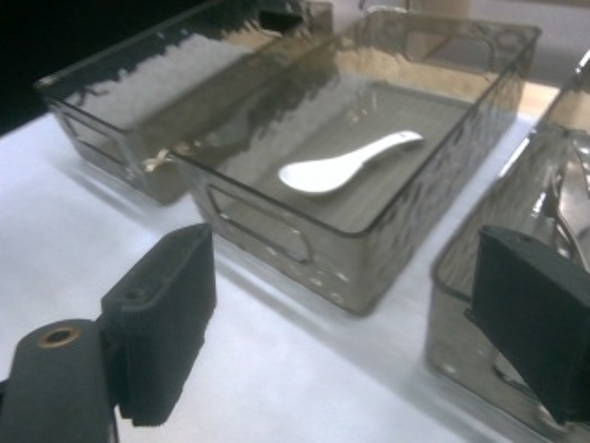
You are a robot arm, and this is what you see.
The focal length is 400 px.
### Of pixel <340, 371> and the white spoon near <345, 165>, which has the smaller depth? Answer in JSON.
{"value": "pixel <340, 371>"}

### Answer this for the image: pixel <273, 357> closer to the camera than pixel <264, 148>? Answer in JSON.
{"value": true}

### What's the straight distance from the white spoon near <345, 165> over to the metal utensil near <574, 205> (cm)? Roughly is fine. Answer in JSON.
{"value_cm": 16}

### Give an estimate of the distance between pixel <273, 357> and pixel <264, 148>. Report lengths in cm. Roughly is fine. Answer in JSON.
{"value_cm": 17}

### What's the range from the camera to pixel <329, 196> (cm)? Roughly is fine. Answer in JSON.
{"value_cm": 32}

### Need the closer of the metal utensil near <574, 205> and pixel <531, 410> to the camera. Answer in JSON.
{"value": "pixel <531, 410>"}

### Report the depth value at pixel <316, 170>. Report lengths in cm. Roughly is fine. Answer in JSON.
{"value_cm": 31}

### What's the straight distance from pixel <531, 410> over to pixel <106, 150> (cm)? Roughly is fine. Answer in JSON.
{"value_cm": 35}

